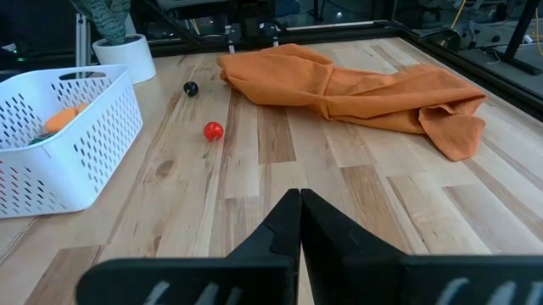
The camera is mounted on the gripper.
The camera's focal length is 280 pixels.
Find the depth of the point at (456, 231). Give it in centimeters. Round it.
23 cm
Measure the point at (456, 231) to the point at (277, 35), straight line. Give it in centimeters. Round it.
62 cm
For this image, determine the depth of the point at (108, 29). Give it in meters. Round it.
0.51 m
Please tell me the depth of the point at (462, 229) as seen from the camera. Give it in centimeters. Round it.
24 cm
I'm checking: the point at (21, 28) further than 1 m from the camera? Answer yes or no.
no
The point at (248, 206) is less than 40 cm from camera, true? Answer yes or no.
yes
